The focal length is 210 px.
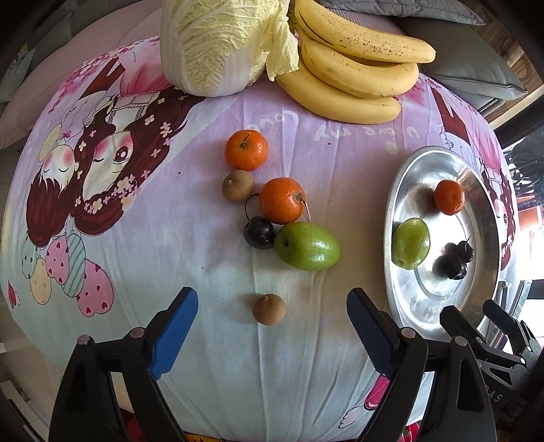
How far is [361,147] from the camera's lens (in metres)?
0.191

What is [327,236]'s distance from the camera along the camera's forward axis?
0.152 m

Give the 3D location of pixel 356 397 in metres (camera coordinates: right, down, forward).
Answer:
(0.089, 0.170, 0.152)

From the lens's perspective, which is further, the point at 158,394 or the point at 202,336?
the point at 202,336

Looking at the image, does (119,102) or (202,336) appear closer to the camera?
(202,336)

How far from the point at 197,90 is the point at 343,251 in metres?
0.214

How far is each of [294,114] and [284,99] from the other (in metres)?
0.023

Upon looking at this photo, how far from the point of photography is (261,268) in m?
0.172

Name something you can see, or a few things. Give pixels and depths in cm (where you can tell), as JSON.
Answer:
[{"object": "orange", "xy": [282, 201], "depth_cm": 15.1}, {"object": "dark cherry", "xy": [259, 233], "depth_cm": 15.7}, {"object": "green fruit", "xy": [307, 245], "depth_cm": 14.3}, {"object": "small brown fruit", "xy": [269, 309], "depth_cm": 14.8}, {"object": "bench", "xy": [190, 265], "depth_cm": 16.7}, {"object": "pale cabbage", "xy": [221, 44]}]

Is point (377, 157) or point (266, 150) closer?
point (266, 150)

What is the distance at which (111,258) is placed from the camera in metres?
0.162

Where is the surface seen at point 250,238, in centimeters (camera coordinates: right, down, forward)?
(-1.6, 0.4, 15.8)

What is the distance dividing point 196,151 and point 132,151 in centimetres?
8.2

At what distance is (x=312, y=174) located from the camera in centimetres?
18.4

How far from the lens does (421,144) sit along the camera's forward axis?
0.196 meters

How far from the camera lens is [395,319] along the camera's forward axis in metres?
0.141

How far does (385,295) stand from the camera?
17.2 cm

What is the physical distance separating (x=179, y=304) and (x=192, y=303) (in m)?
0.014
